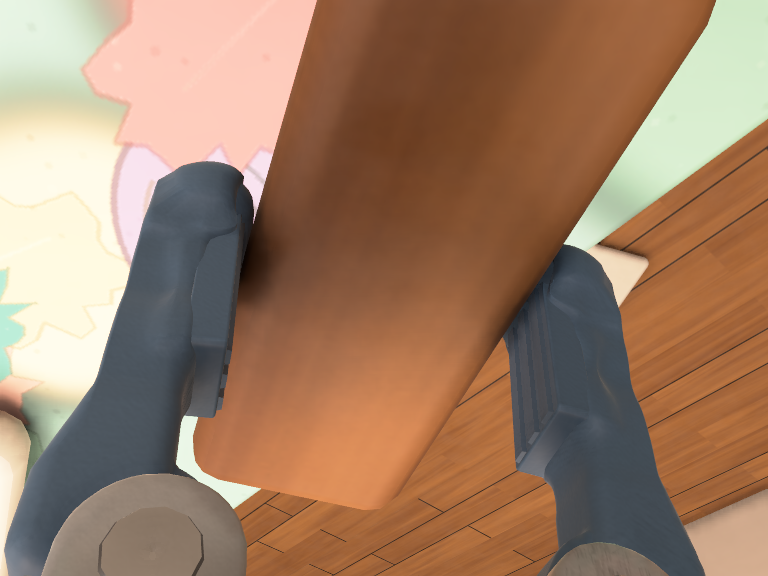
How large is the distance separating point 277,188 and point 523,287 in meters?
0.04

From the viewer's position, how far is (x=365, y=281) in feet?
0.35

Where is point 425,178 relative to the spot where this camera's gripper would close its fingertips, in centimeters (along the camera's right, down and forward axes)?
(0.6, -1.0, -2.7)

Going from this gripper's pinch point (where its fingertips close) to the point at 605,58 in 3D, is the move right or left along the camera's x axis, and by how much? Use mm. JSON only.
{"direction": "right", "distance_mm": 28}

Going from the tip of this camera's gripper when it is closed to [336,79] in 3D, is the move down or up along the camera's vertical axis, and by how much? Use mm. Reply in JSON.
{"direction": "up", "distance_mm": 22}

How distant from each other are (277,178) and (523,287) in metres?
0.04

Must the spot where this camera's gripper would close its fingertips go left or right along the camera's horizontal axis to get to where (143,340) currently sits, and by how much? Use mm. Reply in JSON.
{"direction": "left", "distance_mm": 31}

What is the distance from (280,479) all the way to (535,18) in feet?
0.35

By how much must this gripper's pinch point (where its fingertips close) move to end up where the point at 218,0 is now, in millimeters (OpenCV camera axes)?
(-74, -122, 168)

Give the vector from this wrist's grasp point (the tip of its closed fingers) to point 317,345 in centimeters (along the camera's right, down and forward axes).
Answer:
(-1.2, 1.6, -0.6)

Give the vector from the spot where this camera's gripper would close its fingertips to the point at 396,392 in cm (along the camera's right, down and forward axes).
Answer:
(0.2, 2.6, 0.2)

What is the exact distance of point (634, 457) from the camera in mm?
91

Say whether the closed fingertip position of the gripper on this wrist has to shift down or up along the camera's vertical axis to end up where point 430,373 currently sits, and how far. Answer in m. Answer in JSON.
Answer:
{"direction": "down", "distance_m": 0.022}

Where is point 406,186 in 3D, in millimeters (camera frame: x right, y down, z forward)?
(3, -15, 97)

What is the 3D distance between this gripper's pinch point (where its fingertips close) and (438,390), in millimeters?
27

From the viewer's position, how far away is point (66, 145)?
33.7cm

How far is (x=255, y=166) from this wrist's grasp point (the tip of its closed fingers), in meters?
0.24

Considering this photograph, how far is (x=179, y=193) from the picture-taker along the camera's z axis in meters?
0.10

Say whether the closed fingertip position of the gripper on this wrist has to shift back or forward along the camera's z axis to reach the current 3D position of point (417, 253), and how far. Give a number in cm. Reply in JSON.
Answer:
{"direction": "back", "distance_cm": 1.9}

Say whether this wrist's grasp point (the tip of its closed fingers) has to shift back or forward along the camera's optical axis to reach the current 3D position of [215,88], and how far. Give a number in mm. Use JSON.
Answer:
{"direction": "forward", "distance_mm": 193}
